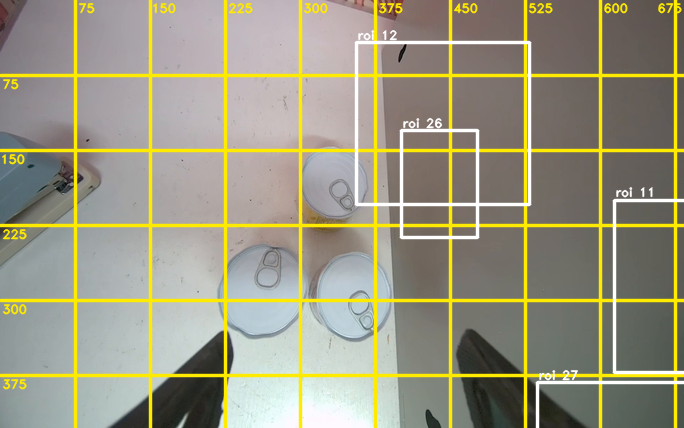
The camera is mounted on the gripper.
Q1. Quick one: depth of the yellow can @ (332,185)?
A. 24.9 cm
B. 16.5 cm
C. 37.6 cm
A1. A.

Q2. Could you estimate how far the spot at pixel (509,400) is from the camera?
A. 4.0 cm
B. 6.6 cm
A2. B.

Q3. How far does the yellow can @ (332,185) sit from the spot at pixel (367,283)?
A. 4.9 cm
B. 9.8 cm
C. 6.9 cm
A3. B.

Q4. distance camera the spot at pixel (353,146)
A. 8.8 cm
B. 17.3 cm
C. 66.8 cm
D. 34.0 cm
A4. D.

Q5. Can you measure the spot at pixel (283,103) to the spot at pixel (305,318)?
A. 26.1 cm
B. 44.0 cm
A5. A.

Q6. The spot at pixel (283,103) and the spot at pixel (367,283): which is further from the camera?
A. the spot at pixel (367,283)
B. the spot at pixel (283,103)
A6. B.

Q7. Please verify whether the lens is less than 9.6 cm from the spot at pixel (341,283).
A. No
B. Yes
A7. A.

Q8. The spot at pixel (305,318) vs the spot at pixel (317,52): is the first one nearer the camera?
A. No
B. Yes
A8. B.

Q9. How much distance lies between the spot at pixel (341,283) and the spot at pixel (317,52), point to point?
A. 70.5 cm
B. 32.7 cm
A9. B.

